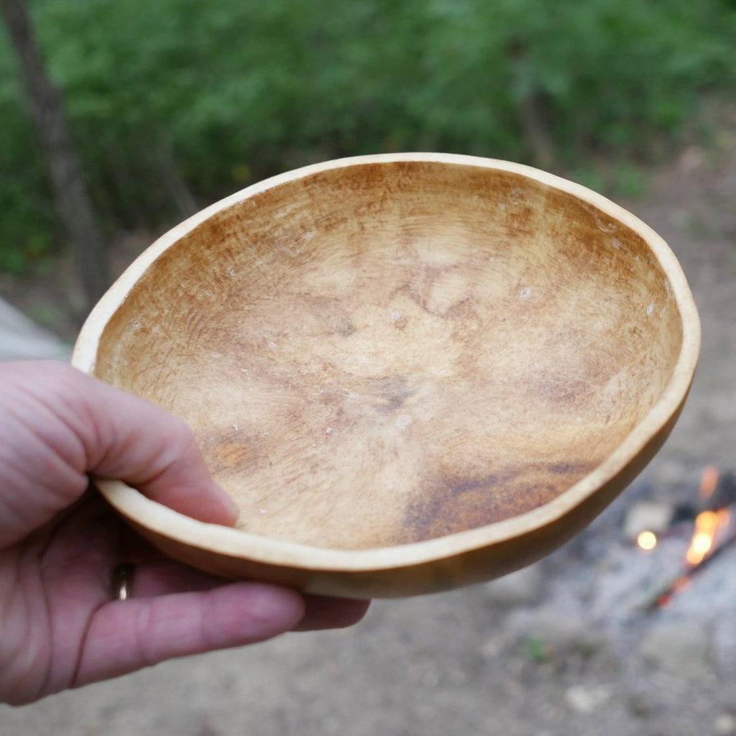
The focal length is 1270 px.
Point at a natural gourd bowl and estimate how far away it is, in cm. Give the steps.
Location: (399, 370)
Opposite edges: (77, 366), (696, 339)
Size in the image = sqrt((696 - 77)^2 + (366 - 339)^2) = 620 px
Actual size: about 17.5 cm
Depth = focal length * actual size / size in the image = 1270 * 17.5 / 620 = 35.8 cm
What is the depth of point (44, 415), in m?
0.30
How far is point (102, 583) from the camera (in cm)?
35.0
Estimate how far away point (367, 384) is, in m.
0.37
